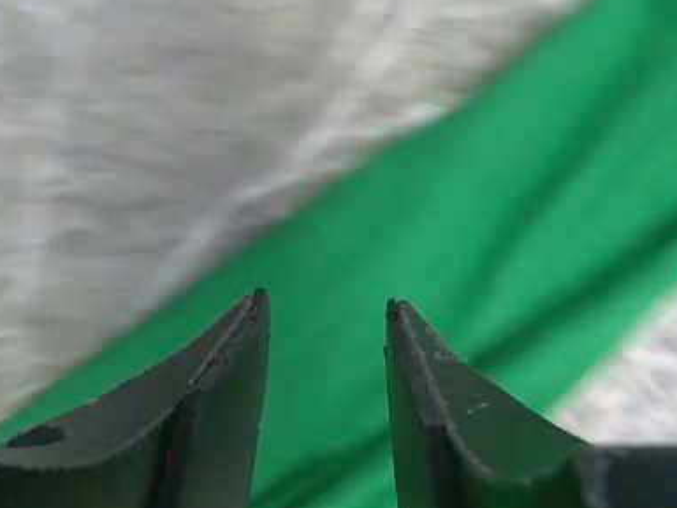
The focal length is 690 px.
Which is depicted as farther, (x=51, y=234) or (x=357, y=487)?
(x=357, y=487)

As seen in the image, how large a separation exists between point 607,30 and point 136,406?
0.224 metres

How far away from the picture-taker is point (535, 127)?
0.248 meters

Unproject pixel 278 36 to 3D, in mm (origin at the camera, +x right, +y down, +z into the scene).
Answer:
(-18, -64, 201)

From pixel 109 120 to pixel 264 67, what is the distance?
47 millimetres

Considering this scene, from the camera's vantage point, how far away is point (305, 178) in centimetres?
22.4

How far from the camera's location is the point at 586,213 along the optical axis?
27.6cm

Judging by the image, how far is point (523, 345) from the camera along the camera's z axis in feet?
0.964

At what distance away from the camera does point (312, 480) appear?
0.276m

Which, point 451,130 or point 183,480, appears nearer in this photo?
point 183,480

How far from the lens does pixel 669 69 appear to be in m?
0.258

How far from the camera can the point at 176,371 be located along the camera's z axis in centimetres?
10.1

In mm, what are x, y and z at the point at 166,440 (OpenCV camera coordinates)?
(-19, 21, 78)

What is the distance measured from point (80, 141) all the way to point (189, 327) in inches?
2.80

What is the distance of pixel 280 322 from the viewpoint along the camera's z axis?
0.243 m

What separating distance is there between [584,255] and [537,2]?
0.356 ft

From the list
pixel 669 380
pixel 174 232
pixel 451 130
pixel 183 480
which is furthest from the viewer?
pixel 669 380

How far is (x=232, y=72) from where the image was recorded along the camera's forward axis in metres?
0.200

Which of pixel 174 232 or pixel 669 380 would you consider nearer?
pixel 174 232

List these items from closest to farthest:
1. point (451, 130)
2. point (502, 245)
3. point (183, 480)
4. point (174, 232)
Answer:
point (183, 480) → point (174, 232) → point (451, 130) → point (502, 245)

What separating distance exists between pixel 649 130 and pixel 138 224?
0.642 feet

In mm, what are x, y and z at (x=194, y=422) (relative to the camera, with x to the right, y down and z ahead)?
(-18, 21, 87)

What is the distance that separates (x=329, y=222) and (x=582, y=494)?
0.662ft
